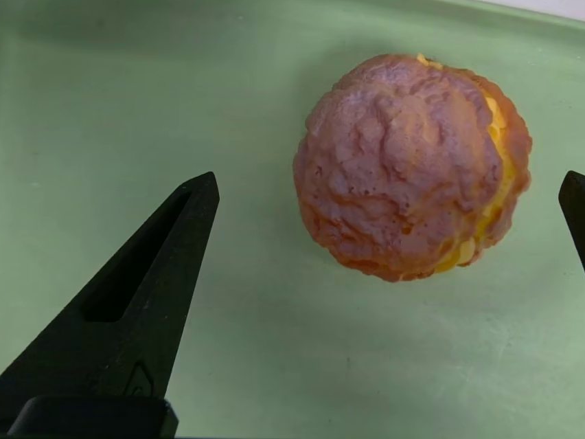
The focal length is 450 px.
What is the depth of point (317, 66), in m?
0.174
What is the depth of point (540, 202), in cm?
17.5
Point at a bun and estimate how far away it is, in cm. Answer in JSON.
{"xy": [410, 168], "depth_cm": 11.7}
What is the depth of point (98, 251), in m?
0.176
